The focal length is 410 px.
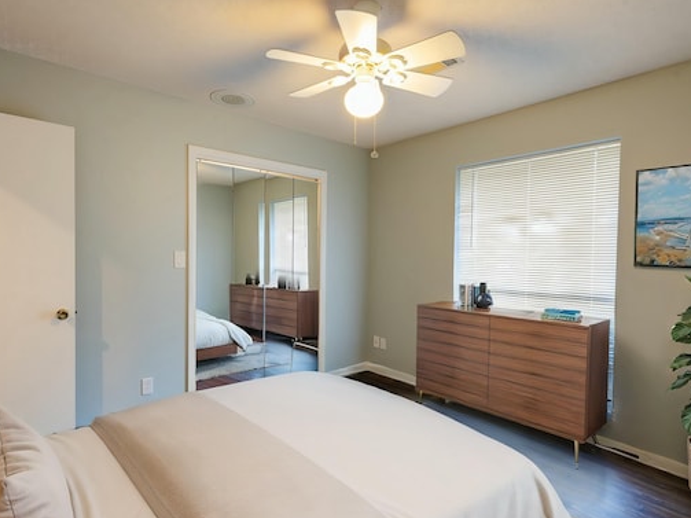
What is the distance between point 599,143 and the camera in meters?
3.01

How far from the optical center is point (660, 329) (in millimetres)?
2691

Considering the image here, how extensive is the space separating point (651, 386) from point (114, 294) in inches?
145

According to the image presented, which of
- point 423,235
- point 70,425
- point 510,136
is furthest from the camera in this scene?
point 423,235

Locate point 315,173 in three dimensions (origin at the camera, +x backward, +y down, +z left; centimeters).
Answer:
(-415, -85, 31)

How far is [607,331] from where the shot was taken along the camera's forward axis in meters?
2.88

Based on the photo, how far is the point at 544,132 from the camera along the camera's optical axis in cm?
326

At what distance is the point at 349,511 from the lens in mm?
1179

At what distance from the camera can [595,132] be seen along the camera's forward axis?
298cm

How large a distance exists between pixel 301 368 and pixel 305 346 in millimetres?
224

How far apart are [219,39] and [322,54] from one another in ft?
1.94

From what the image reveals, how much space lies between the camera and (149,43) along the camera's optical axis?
2.36 metres

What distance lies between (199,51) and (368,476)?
241 centimetres

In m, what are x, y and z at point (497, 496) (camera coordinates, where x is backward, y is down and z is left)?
(-1.39, 0.80, -0.51)

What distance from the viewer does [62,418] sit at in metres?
2.47

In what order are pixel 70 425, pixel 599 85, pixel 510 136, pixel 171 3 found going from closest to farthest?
pixel 171 3 → pixel 70 425 → pixel 599 85 → pixel 510 136

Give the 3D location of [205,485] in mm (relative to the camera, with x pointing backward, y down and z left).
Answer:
(-1263, 702, 435)

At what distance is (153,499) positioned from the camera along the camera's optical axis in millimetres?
1273

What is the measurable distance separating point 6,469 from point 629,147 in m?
3.54

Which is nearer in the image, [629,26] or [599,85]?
[629,26]

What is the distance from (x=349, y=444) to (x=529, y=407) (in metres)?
1.83

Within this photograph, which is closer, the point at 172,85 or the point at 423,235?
the point at 172,85
